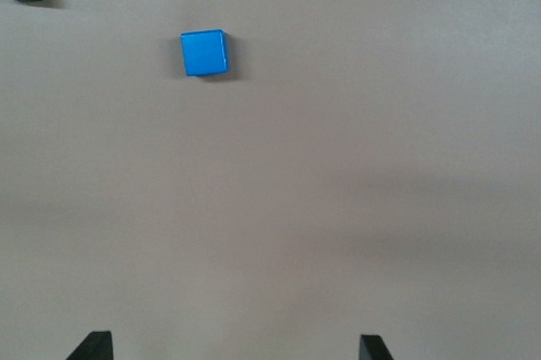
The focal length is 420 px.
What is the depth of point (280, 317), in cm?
66.6
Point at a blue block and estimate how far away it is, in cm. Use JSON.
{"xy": [204, 48], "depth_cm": 49.5}
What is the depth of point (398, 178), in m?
0.60
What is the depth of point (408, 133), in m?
0.58
